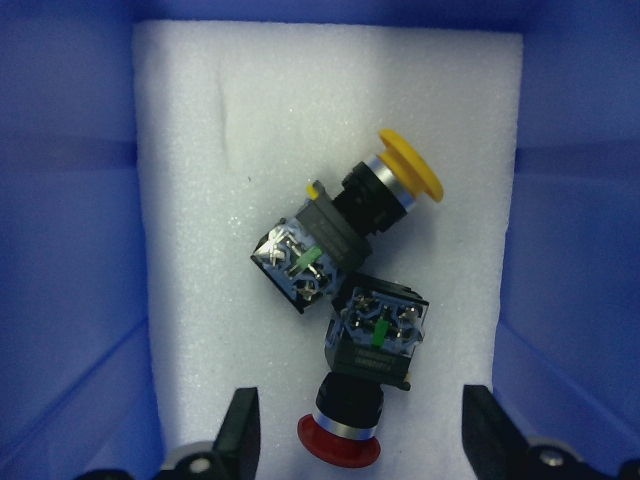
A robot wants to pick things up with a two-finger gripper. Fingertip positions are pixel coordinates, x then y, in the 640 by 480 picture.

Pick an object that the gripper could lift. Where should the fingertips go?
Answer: [[292, 165], [382, 262]]

